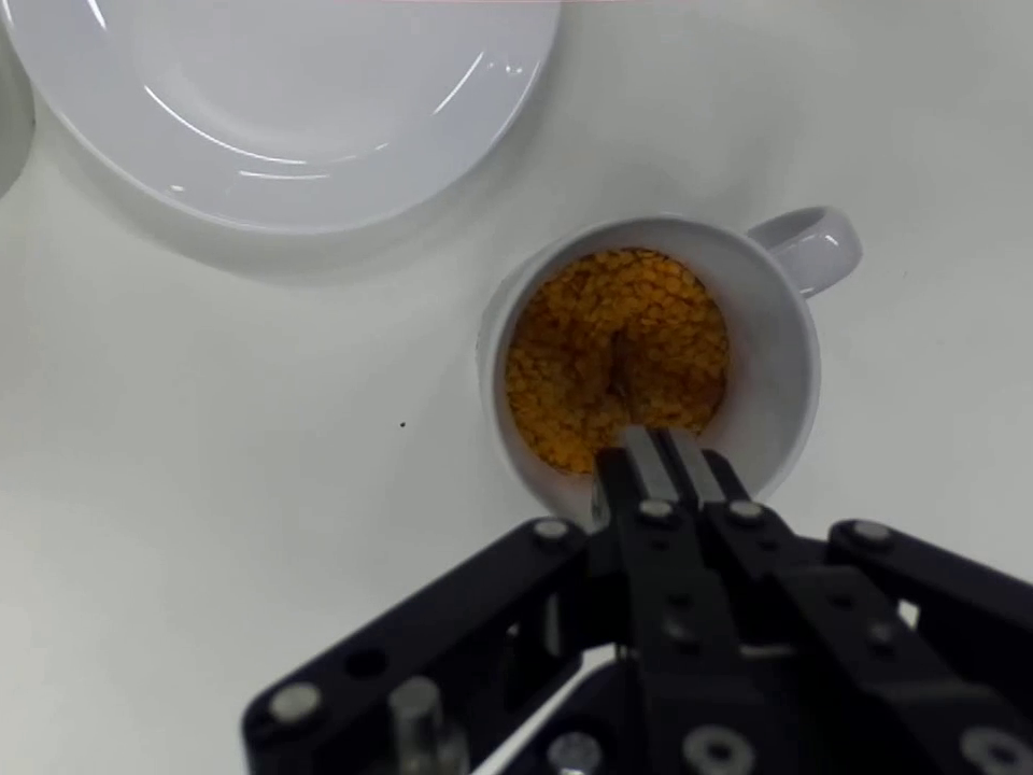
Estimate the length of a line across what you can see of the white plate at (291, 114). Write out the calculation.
Actual size ≈ 15.4 cm
Edges: (60, 116), (513, 116)
Apparent size = 513 - 60 = 453 px
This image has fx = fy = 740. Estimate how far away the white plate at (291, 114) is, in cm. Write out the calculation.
Distance from the camera = focal length × actual size / apparent size = 740 × 15.4 / 453 = 25.2 cm
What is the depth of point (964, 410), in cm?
30.0
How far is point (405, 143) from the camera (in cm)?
26.5
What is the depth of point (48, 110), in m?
0.262
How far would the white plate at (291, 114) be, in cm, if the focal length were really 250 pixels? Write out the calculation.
Distance from the camera = focal length × actual size / apparent size = 250 × 15.4 / 453 = 8.5 cm
